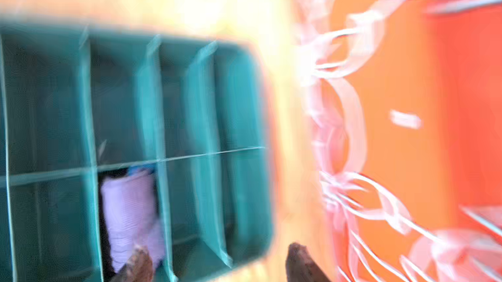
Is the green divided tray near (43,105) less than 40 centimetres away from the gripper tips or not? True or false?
True.
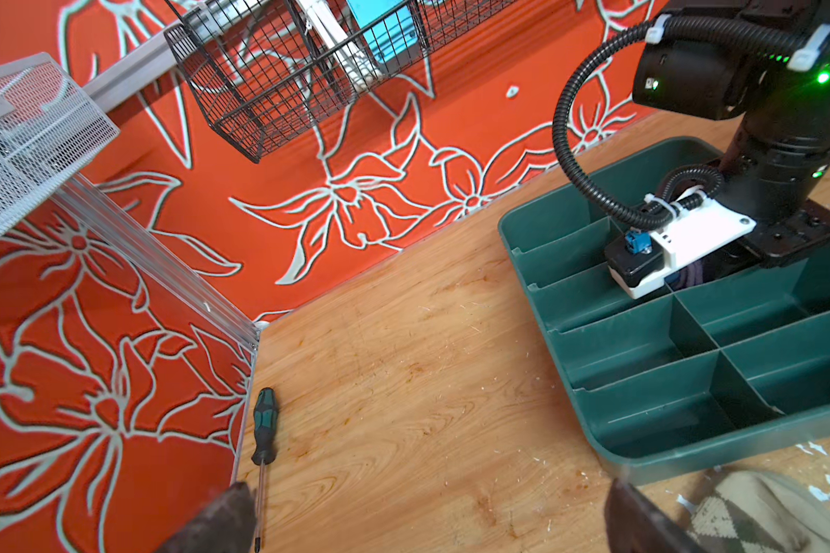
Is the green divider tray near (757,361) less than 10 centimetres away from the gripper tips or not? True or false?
False.
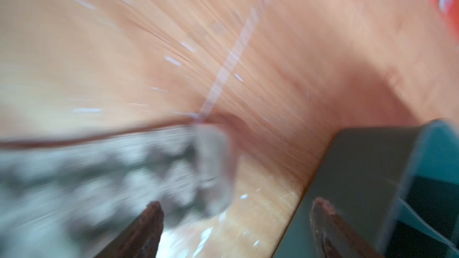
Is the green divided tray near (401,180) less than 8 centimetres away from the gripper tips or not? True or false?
False.
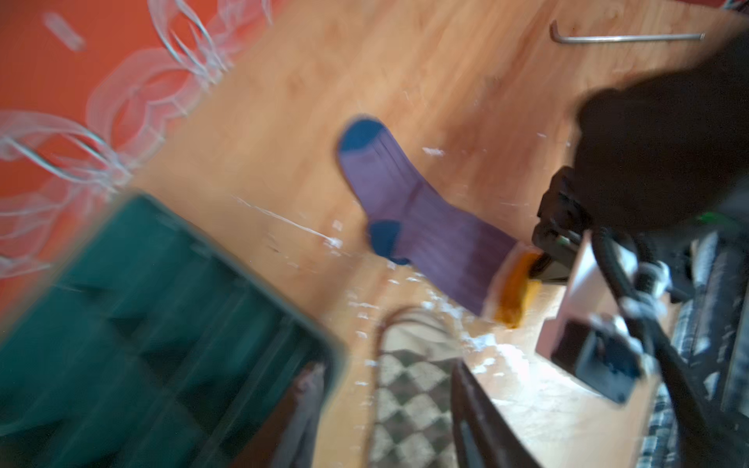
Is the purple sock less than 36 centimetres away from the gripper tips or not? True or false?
True.
